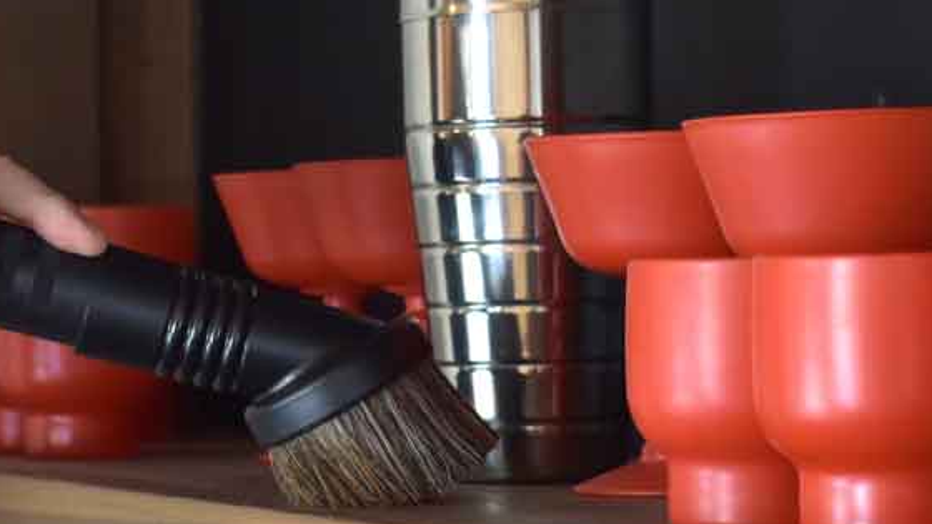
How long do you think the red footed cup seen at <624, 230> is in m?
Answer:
0.12 m.
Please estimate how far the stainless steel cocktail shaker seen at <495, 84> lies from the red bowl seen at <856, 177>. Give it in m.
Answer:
The distance is about 0.25 m.
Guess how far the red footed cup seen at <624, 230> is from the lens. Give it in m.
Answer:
Close to 1.38 m.
